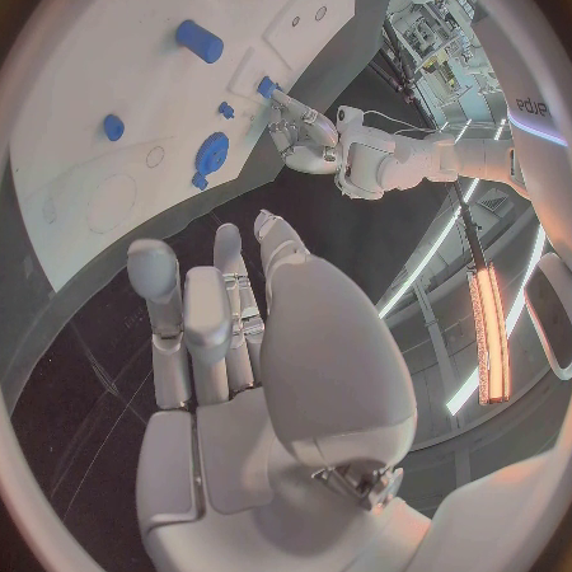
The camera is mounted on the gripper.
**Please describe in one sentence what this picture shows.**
The picture is a wide-angle view of a pale robotic hand in the foreground, with another robotic hand reaching towards a white panel that holds several blue parts.

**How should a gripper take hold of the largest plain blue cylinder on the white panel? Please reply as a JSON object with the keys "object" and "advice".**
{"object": "blue cylinder", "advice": "Close the fingers evenly around its curved side with moderate force, and avoid knocking the neighbouring blue parts."}

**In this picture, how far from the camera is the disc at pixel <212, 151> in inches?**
8.1 in, roughly.

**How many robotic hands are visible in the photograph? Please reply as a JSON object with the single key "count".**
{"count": 2}

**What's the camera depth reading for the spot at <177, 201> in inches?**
Its depth is about 9.4 in.

